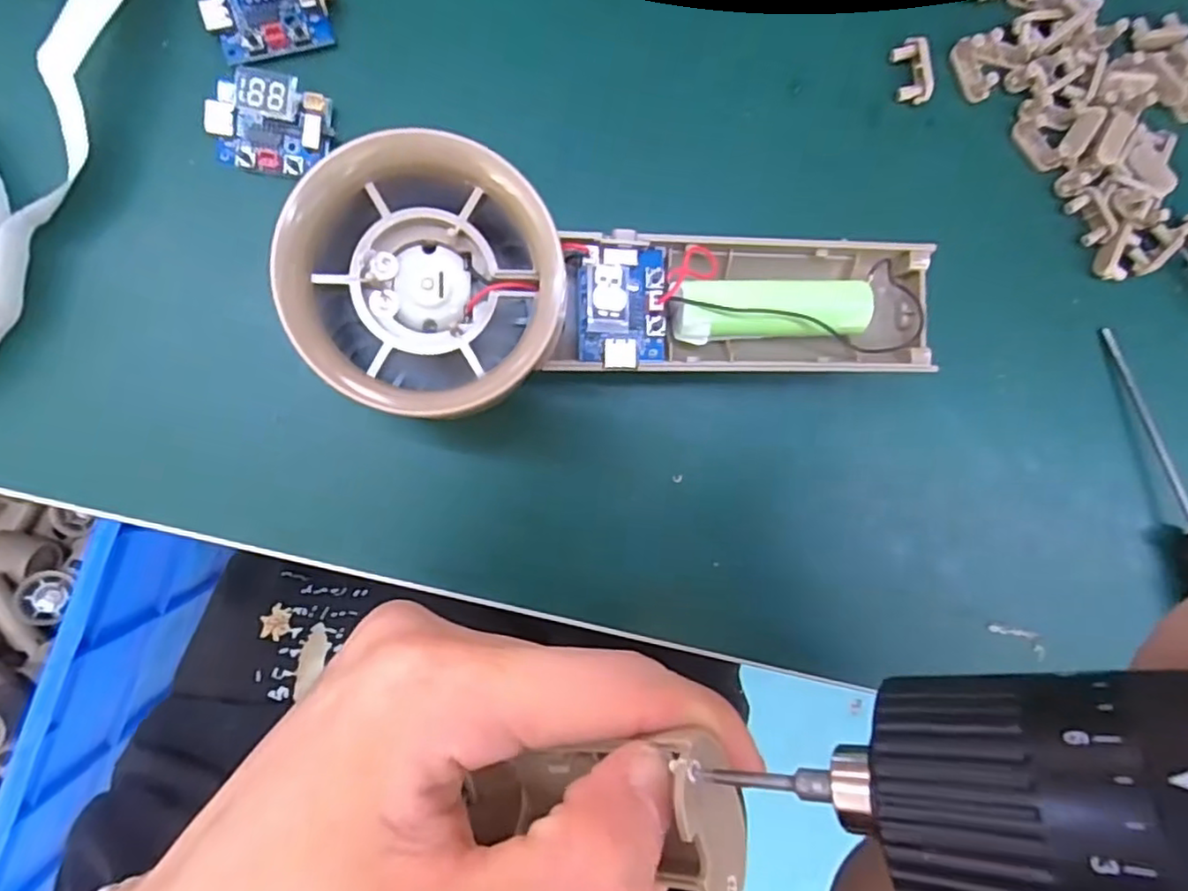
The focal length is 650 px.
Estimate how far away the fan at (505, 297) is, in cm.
16.5
